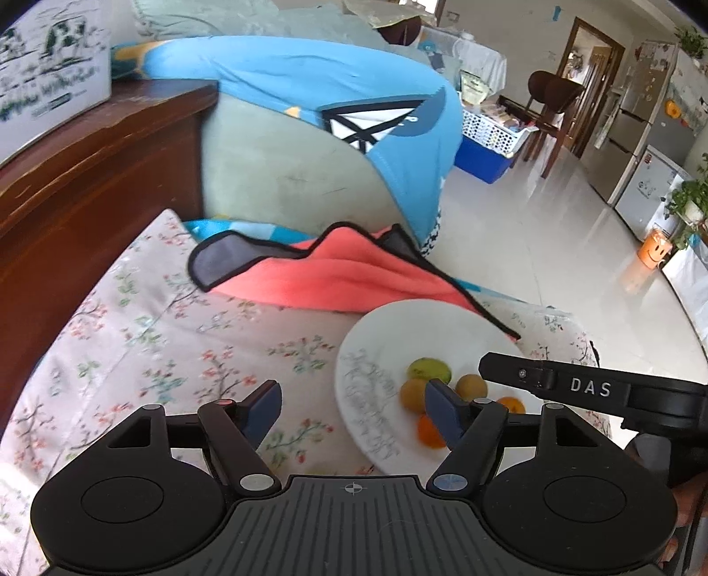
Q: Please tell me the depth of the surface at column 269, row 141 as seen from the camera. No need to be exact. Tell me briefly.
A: About 35 centimeters.
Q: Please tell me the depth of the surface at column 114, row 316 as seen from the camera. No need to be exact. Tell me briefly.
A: About 25 centimeters.
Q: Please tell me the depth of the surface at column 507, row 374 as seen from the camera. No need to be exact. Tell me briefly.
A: About 18 centimeters.
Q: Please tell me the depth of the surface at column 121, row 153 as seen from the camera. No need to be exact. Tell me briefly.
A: About 22 centimeters.
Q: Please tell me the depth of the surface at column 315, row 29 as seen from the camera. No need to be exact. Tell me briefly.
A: About 82 centimeters.
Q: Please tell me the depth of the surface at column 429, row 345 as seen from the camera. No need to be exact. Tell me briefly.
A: About 32 centimeters.
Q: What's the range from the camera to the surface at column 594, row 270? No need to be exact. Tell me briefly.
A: Estimated at 129 centimeters.
